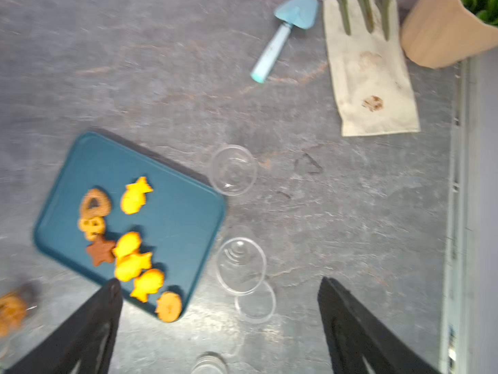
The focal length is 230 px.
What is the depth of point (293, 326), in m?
0.38
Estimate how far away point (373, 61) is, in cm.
41.2
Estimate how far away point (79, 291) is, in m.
0.41
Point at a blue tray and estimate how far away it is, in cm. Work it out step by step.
Location: (177, 222)
Endpoints: (52, 189), (205, 262)
Span in the image = sqrt((205 - 52)**2 + (262 - 189)**2) = 170 px
True span ~ 31.7 cm
Depth = focal length * true span / span in the image = 230 * 31.7 / 170 = 42.9 cm
